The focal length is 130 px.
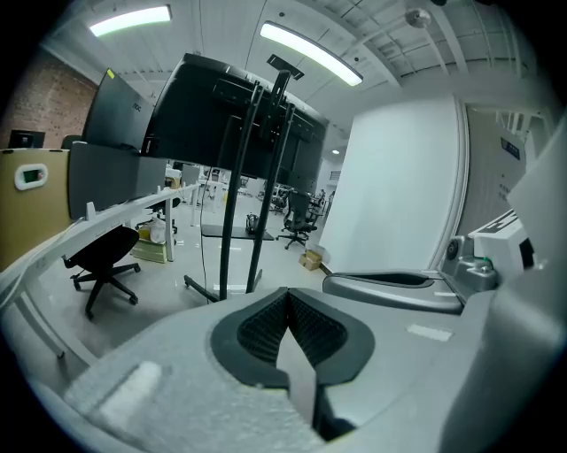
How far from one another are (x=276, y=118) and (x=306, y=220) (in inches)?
72.31

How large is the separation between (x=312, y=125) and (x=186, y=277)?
4.885 ft

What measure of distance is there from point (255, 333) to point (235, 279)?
1.36 metres

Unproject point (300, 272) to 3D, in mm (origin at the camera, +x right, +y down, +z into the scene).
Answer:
(202, 636, 1660)

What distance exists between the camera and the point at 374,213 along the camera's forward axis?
1277 millimetres

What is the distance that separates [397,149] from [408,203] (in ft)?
1.99

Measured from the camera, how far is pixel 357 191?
1.51 meters

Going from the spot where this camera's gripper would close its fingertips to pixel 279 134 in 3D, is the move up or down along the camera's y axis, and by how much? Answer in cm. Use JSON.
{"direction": "up", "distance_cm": 56.6}

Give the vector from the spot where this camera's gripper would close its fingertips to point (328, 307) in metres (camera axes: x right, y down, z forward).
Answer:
(0.019, -0.001, -0.036)

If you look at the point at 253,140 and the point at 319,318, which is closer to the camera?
the point at 319,318

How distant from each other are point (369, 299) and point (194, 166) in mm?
1987

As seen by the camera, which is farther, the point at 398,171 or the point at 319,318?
the point at 398,171

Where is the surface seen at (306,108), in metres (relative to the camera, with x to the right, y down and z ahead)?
(0.168, -0.890, 0.832)

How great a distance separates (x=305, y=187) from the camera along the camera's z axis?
959 mm

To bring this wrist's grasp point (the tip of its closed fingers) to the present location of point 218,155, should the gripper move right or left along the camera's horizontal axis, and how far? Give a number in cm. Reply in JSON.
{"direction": "left", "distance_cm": 35.5}

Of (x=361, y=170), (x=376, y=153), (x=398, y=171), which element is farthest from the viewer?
(x=361, y=170)

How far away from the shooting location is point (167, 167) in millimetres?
916

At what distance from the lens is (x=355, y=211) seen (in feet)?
4.91

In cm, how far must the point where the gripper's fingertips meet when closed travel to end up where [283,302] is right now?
1.9

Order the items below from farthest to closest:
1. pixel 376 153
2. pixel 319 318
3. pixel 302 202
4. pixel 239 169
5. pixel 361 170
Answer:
pixel 302 202 → pixel 361 170 → pixel 376 153 → pixel 239 169 → pixel 319 318

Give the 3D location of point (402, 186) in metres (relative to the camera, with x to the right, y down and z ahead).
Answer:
(1.124, -0.362, 1.013)

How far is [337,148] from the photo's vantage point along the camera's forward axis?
3435 millimetres

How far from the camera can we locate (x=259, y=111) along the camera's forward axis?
59.7 centimetres

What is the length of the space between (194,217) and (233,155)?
6.547ft

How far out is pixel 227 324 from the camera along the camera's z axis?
56 mm

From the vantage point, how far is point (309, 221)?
2.38 metres

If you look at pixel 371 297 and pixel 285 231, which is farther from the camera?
pixel 285 231
